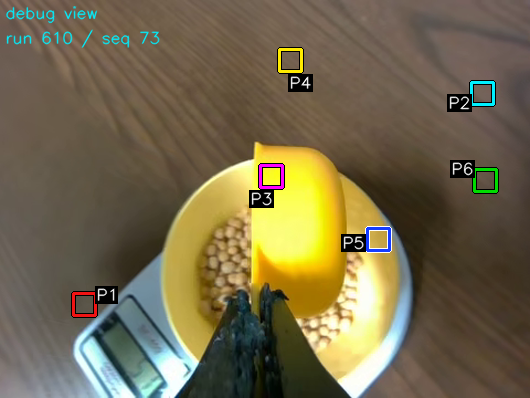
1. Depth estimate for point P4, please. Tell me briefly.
Somewhere near 0.313 m.
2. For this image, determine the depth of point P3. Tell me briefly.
Maybe 0.106 m.
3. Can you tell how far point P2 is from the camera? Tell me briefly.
Somewhere near 0.285 m.
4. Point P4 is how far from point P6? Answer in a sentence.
It comes to 0.181 m.
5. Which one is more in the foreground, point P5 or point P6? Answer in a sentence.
Point P5 is closer.
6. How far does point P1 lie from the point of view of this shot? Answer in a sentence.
I'd estimate 0.269 m.
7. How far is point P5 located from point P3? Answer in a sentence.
My estimate is 0.097 m.
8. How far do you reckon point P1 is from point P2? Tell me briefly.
Around 0.350 m.
